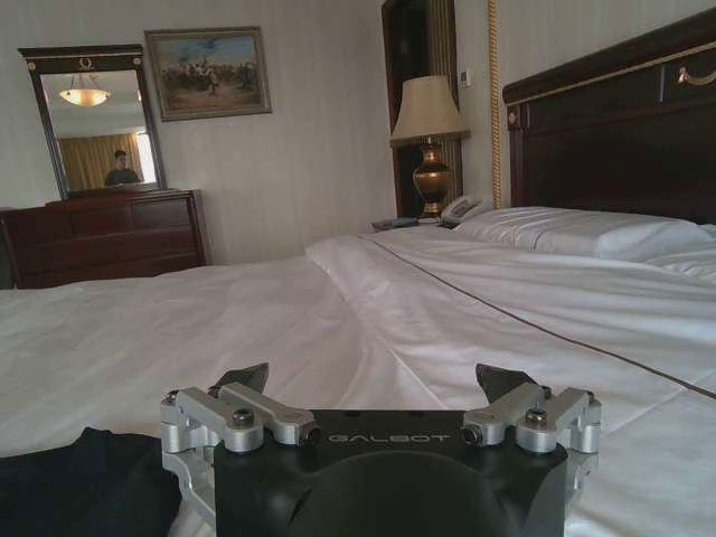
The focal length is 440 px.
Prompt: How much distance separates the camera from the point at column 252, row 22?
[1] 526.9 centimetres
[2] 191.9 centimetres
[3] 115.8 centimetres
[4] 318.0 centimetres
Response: [4]

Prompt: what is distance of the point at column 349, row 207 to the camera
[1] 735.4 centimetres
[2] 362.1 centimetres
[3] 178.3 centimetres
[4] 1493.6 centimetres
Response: [2]

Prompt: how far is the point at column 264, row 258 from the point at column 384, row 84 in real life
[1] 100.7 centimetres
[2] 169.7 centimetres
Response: [2]

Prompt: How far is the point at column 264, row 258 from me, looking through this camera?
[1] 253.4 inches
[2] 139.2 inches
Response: [2]

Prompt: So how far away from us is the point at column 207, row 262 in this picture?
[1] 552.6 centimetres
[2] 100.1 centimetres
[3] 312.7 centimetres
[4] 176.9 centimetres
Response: [3]

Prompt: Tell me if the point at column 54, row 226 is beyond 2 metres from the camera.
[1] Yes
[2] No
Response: [1]

